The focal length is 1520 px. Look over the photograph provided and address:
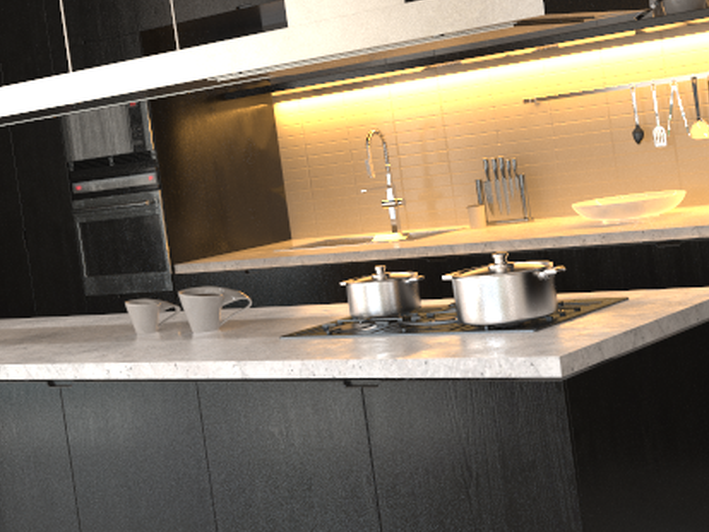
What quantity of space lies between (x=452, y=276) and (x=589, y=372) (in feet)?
1.92

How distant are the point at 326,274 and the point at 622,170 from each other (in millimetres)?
1491

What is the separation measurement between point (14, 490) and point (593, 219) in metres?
3.49

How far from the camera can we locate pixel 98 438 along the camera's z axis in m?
4.29

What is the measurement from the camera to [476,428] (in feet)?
11.6

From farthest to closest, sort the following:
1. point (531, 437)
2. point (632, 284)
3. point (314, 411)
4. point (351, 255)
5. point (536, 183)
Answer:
point (536, 183) → point (351, 255) → point (632, 284) → point (314, 411) → point (531, 437)

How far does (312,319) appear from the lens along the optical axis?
4659mm

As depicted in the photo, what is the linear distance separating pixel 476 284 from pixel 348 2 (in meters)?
0.79

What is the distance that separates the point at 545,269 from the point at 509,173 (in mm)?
3730

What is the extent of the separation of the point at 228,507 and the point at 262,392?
13.9 inches

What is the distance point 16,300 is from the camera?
28.2 feet

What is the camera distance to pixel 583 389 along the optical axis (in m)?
3.45

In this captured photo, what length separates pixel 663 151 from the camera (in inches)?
285

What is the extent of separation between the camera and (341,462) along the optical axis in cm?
378

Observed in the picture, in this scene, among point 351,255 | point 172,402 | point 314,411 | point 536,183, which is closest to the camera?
point 314,411

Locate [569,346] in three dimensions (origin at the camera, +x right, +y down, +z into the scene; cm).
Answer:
(48, 18, 350)

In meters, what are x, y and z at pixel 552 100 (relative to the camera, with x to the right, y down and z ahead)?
(0.96, -0.81, 7.54)

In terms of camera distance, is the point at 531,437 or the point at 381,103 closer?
the point at 531,437

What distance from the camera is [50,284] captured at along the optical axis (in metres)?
8.40

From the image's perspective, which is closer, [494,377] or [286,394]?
[494,377]

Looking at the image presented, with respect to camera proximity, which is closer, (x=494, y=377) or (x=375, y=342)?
(x=494, y=377)

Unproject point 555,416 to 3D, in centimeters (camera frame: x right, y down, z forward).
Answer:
(43, 33, 340)

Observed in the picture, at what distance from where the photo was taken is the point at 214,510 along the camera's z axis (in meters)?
4.06
